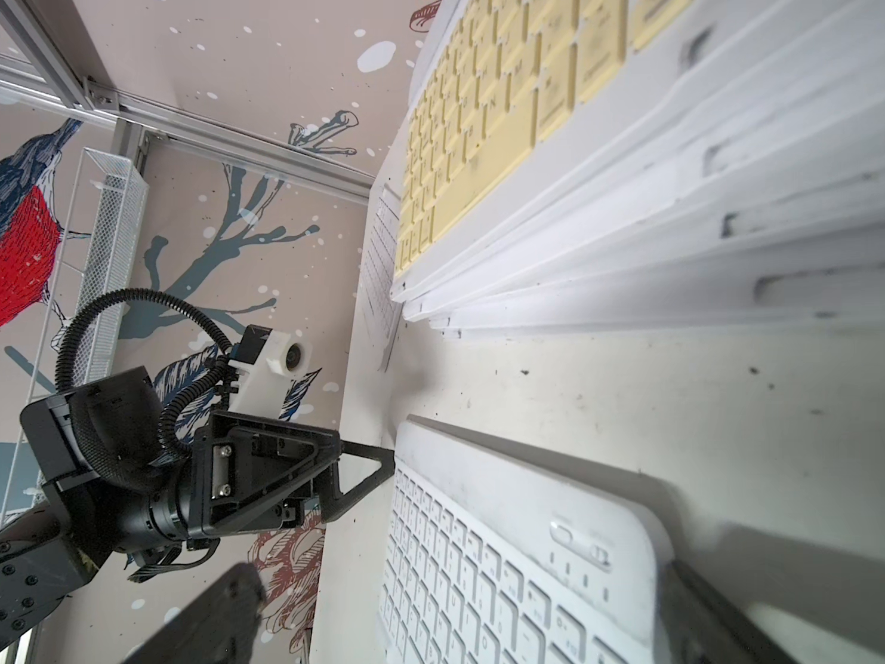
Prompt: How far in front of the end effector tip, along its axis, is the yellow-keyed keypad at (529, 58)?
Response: 85 mm

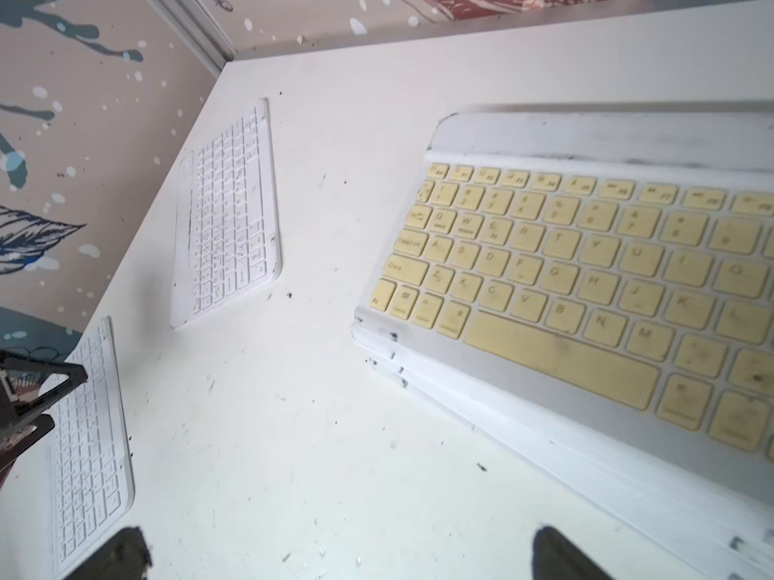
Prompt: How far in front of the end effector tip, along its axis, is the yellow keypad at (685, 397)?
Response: 68 mm

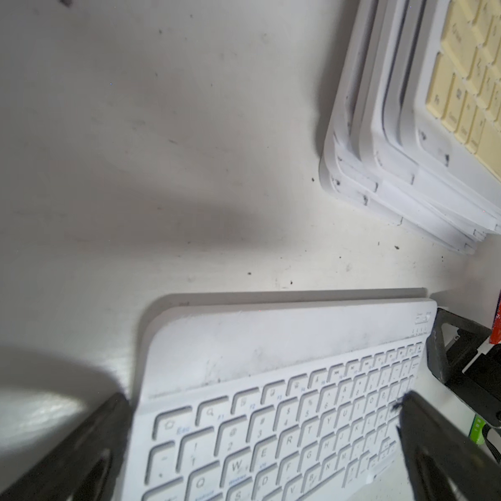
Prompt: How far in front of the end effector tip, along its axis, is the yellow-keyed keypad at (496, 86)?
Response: 99 mm

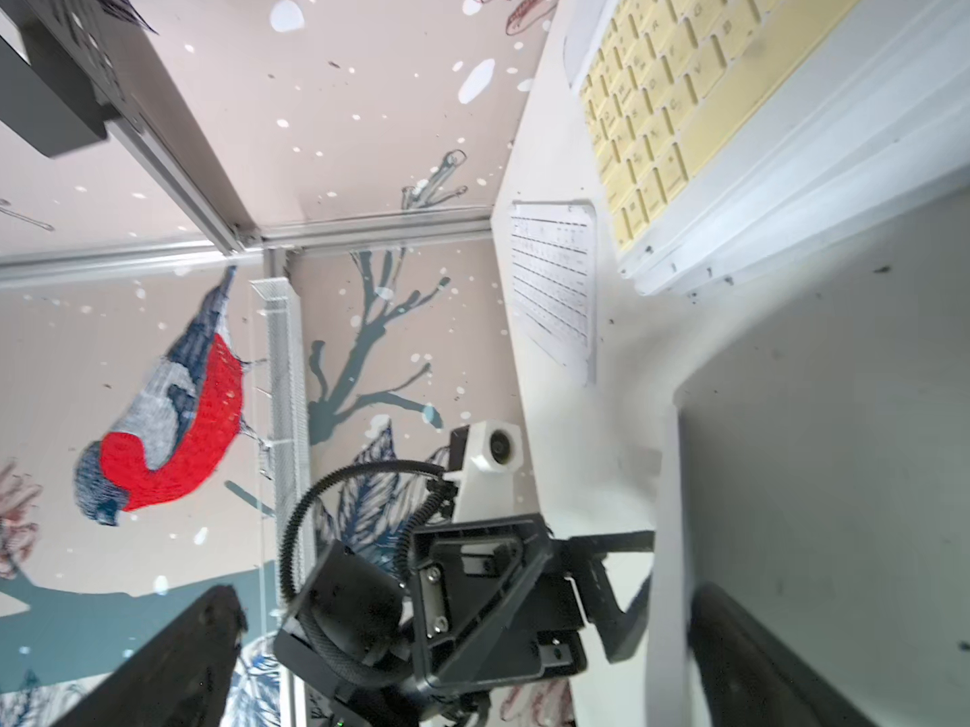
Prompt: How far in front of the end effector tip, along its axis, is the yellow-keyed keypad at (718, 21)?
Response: 134 mm

